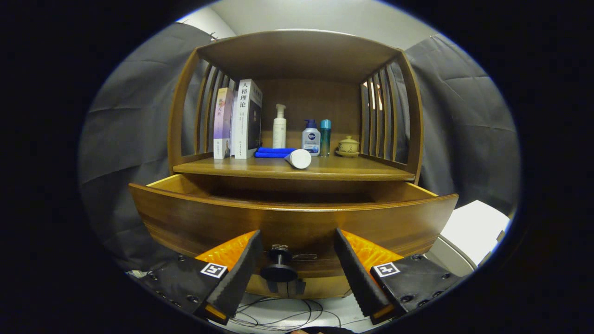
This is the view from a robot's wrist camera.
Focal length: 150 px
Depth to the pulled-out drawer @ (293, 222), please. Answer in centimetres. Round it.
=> Approx. 14 centimeters.
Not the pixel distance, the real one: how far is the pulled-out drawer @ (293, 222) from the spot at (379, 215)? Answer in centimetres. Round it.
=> Approx. 9 centimeters.
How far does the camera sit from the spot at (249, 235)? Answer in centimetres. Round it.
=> Approx. 13 centimeters.
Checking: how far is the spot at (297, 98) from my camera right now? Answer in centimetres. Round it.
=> Approx. 54 centimeters.
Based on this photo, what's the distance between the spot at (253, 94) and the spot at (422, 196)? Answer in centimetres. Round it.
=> Approx. 51 centimeters.
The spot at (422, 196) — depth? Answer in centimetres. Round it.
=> Approx. 20 centimeters.
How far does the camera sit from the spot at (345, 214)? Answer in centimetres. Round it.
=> Approx. 14 centimeters.
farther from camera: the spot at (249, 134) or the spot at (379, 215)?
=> The spot at (249, 134).
